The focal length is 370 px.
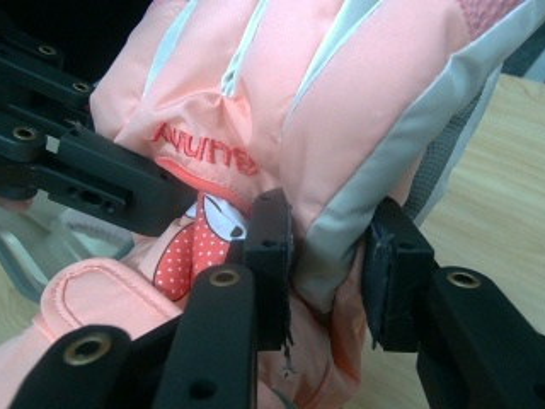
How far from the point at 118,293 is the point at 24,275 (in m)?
0.326

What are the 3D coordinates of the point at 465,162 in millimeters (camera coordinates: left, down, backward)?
(-174, -38, -325)

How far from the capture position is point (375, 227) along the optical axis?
83 mm

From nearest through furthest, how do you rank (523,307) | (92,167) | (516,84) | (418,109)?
(418,109) < (92,167) < (523,307) < (516,84)

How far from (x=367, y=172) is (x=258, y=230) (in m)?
0.025

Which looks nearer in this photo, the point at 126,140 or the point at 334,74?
the point at 334,74

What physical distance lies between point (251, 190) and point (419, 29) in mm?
53

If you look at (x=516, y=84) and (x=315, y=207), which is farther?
(x=516, y=84)

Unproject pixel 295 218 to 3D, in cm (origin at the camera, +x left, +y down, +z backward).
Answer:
(-0.6, 0.3, -8.9)

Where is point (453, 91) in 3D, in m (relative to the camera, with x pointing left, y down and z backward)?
(-0.035, -0.022, -0.069)

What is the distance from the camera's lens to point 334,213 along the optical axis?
8.2 cm

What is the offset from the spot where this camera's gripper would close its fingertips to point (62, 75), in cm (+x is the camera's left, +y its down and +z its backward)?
(8.5, -5.0, -1.6)

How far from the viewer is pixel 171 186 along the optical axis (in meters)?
0.093

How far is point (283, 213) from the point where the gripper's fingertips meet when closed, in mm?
30

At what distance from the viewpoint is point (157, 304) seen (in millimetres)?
85

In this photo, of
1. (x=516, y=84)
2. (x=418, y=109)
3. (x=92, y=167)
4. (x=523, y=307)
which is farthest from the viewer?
(x=516, y=84)

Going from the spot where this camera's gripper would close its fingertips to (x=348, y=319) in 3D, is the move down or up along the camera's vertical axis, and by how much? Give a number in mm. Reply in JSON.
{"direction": "down", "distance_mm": 24}

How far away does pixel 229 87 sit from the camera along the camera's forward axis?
0.094 meters

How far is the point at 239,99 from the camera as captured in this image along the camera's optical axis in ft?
0.304

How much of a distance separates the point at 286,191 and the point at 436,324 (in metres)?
0.044

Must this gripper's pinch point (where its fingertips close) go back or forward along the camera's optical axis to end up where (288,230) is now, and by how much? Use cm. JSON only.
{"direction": "back", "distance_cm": 3.2}

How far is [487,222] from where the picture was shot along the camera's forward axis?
11.31 inches

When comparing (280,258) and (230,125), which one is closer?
(280,258)

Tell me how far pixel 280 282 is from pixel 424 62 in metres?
0.050

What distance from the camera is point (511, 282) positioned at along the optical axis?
0.257 metres

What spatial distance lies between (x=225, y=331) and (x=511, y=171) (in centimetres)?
33.8

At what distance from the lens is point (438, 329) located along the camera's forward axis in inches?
2.48
